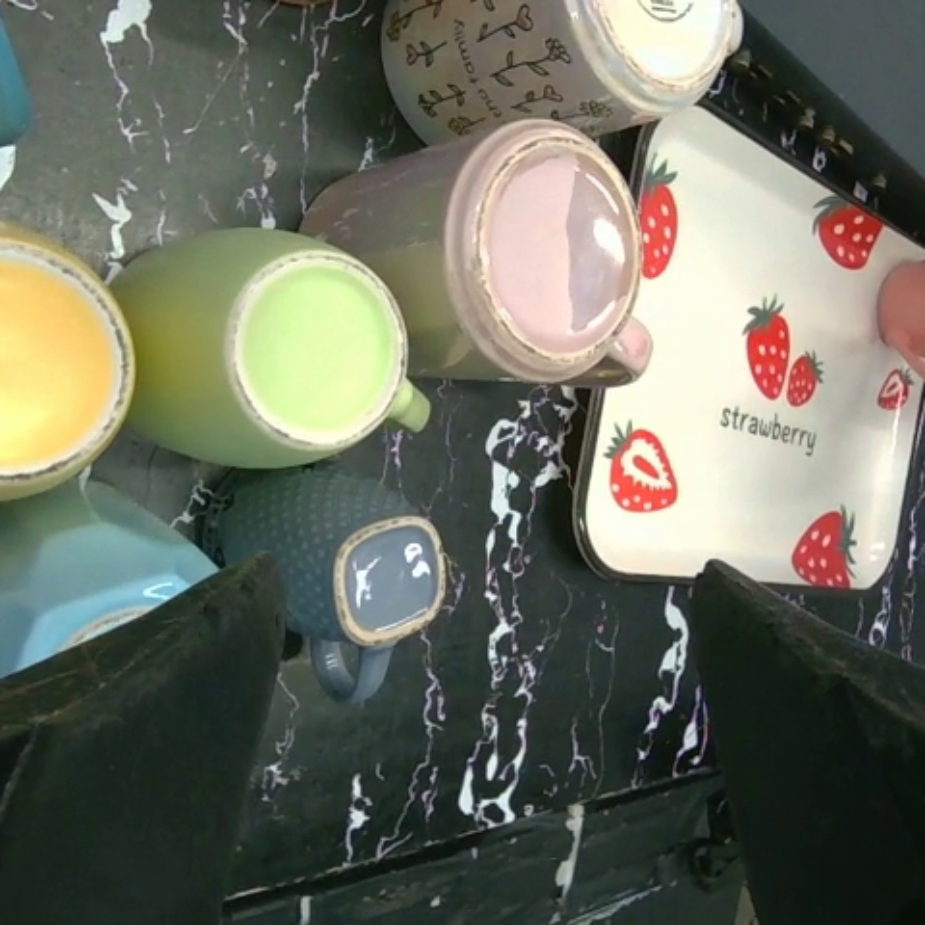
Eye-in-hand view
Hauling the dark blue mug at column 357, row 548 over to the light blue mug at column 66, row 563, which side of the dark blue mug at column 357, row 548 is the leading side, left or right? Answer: Left
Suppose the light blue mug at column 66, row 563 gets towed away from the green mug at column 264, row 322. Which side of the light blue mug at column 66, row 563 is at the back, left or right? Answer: Right
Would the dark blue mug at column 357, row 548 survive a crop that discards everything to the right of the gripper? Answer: Yes
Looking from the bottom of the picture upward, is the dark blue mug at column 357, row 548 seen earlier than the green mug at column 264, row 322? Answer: Yes
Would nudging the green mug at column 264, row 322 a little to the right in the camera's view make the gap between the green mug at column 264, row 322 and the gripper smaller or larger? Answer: Smaller
